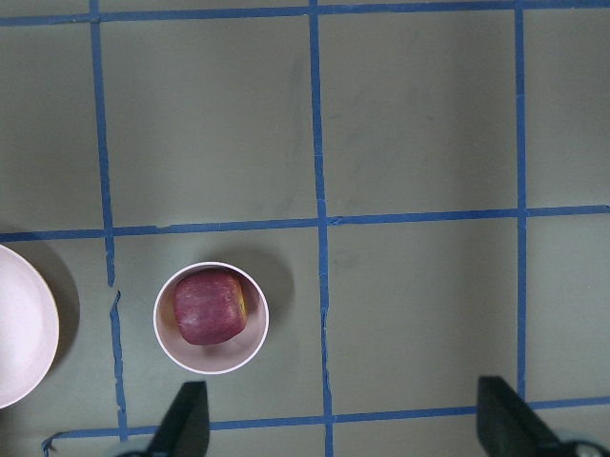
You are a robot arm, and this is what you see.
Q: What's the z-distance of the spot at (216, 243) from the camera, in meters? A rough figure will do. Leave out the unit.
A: 0.51
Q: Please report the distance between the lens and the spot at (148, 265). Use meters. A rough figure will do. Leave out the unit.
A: 0.51
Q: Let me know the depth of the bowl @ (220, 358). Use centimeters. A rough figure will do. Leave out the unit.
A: 48
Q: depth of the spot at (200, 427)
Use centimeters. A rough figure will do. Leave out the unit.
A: 14
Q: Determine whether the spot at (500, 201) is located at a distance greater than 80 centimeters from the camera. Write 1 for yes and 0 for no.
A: 0
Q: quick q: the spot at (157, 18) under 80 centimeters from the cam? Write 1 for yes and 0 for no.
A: 1
